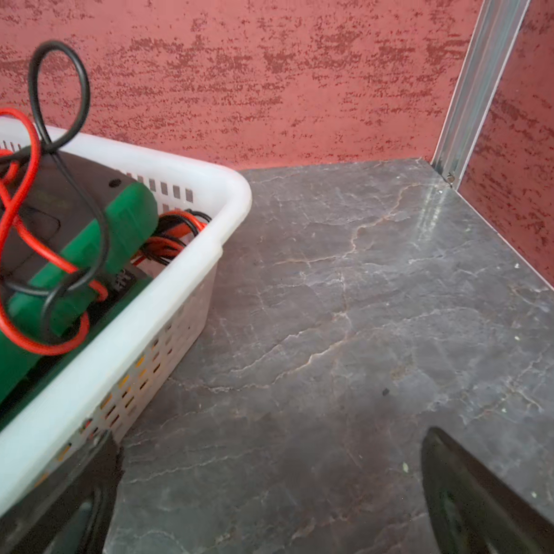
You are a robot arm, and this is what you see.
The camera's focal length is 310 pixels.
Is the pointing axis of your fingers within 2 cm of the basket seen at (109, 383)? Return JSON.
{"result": false}

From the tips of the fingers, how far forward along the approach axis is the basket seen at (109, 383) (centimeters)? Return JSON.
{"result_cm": 1.0}

